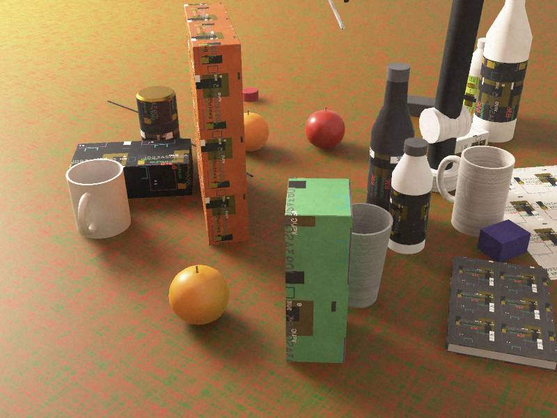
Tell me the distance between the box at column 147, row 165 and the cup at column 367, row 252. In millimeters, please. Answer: Best guess: 417 millimetres.
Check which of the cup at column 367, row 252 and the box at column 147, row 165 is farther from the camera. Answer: The farther one is the box.
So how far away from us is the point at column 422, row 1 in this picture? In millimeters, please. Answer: It's roughly 2077 millimetres from the lens.
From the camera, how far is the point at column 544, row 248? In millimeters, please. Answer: 889 millimetres, roughly.
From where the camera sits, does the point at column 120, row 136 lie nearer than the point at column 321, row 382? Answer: no
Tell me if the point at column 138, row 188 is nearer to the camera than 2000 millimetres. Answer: yes
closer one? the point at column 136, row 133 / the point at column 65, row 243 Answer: That would be the point at column 65, row 243.
